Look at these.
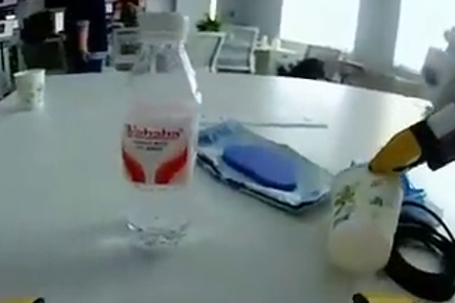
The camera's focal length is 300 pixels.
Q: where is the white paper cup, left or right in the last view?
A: left
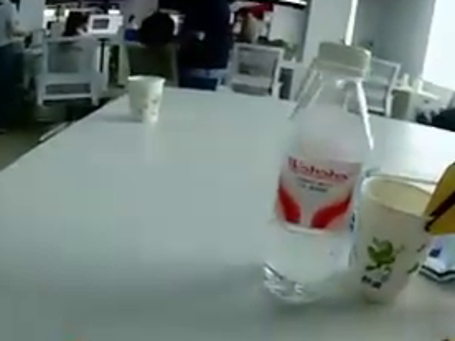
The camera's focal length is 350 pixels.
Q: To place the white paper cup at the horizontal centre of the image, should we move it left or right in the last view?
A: left
